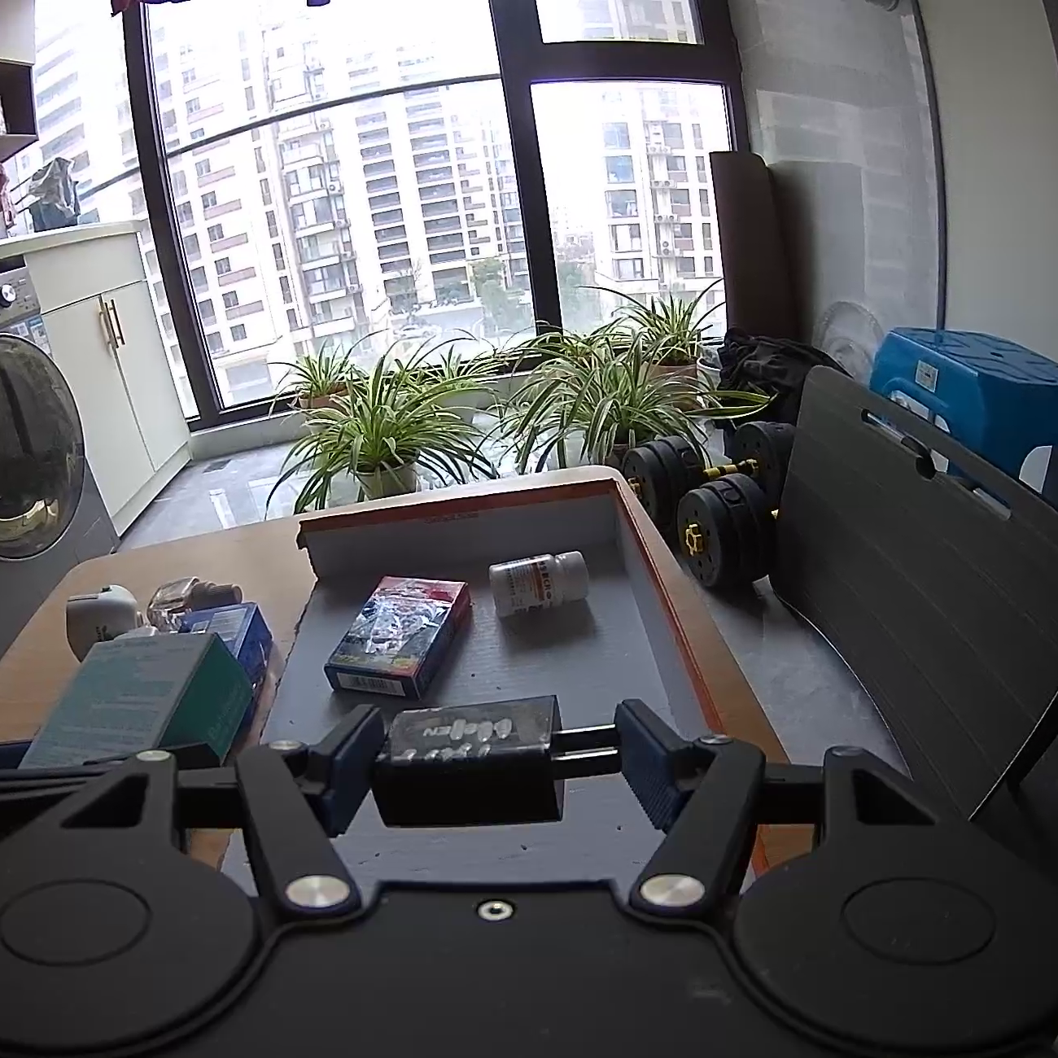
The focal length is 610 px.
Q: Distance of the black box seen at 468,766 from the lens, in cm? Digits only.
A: 11.3
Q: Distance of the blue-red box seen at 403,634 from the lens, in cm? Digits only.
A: 34.6
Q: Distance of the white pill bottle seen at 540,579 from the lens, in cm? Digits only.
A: 36.2
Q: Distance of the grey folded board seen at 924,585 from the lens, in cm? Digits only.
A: 58.8
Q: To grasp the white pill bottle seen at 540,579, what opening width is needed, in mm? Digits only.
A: 32
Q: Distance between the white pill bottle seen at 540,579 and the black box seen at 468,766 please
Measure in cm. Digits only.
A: 25.4
